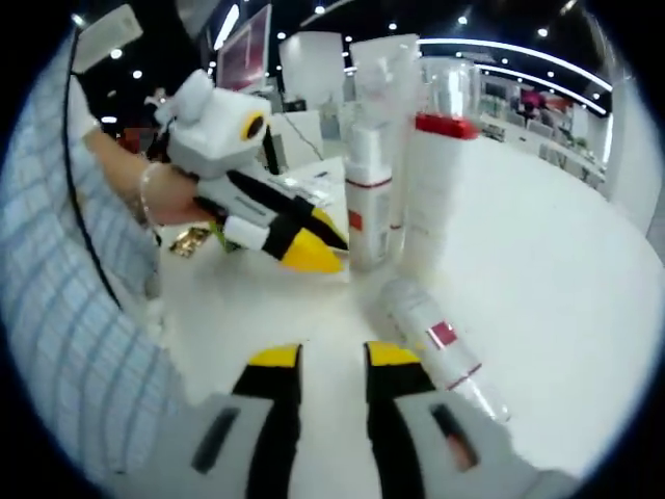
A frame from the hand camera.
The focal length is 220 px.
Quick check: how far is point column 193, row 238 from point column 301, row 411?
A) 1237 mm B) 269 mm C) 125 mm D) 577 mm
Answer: B)
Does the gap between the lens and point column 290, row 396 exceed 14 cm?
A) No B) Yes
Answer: A)
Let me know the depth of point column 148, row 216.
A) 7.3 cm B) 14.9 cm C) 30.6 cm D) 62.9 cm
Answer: B)
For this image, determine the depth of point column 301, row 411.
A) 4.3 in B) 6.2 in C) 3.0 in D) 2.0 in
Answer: A)
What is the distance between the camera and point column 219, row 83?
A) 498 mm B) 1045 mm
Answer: A)
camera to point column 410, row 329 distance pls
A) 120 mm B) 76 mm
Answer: A)
